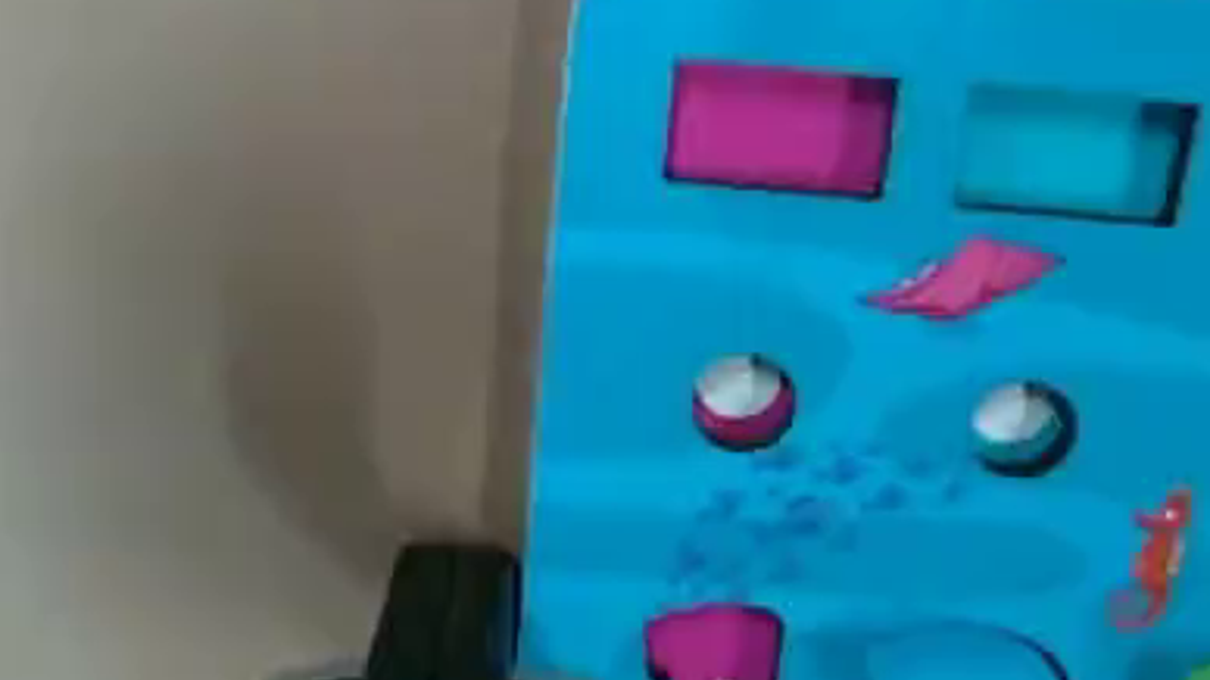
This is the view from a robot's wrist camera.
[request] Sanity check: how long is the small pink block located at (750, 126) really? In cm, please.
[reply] around 2.4 cm
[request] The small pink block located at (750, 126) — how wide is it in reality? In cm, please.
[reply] around 1.3 cm
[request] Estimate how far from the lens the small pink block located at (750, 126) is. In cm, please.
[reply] around 13.4 cm
